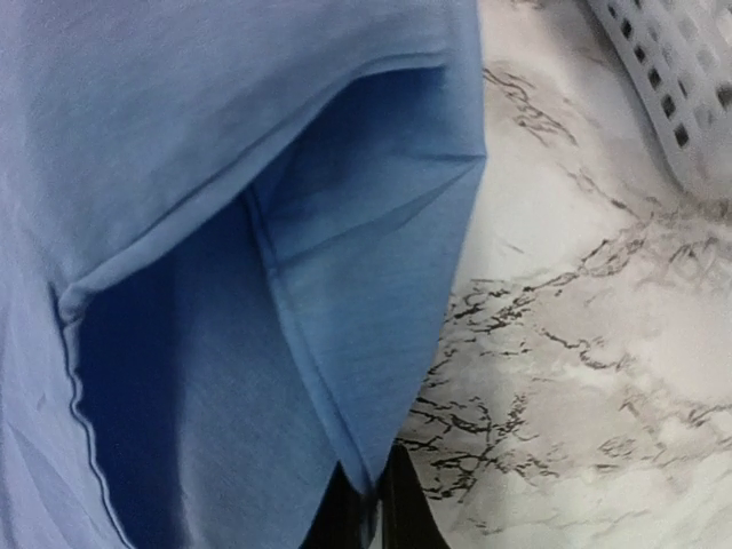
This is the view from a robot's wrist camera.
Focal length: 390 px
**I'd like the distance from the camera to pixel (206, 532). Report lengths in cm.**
9.2 centimetres.

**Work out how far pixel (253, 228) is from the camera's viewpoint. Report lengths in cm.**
10.6 centimetres.

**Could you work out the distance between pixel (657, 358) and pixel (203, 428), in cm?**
13.9 centimetres.

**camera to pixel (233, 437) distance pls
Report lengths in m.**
0.098 metres.

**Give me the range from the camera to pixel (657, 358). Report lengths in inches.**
3.9 inches.

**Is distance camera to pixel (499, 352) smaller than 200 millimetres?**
Yes.

